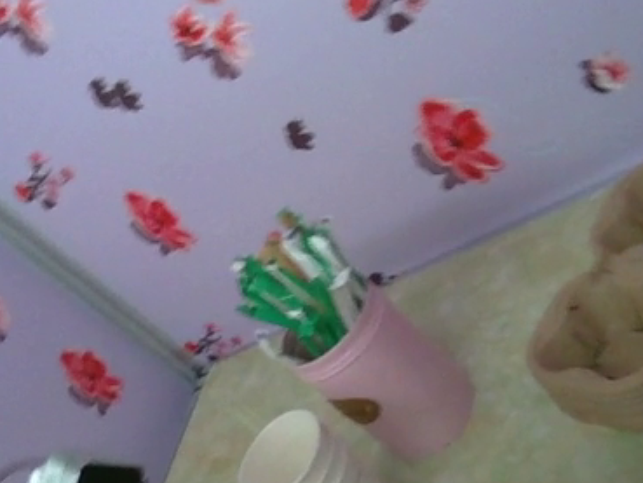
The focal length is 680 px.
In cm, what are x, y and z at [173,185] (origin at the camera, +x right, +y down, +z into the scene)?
(-19.9, -7.4, 90.1)

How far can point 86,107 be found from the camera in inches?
33.30

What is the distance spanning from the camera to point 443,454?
0.620m

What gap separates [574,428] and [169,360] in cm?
73.3

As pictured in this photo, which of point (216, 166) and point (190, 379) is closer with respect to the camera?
point (216, 166)

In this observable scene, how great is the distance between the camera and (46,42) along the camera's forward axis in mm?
797

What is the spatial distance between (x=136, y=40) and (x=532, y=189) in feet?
1.557

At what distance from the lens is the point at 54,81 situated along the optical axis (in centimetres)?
83.0

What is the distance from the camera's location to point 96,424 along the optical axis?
0.992 metres

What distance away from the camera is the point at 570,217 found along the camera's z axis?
73.4 cm

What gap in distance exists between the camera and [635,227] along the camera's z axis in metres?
0.557

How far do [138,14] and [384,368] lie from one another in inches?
18.51

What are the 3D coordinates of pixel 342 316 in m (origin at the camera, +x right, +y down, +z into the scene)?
(0.016, 0.062, 0.557)

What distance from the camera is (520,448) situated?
0.569 meters

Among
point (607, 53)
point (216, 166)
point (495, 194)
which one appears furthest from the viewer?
point (216, 166)

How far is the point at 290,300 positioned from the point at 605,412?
0.252 metres

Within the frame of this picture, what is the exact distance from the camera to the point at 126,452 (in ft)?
3.297

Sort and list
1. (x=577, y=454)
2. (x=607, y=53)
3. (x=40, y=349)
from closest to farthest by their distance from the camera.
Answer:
1. (x=577, y=454)
2. (x=607, y=53)
3. (x=40, y=349)

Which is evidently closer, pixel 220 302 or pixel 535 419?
pixel 535 419

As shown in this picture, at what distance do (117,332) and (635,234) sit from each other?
2.620ft

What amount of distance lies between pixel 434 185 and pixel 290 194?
17.8 centimetres

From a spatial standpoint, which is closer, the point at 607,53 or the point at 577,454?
the point at 577,454

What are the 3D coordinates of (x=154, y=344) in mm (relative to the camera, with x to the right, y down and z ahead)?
(-280, 172, 1106)
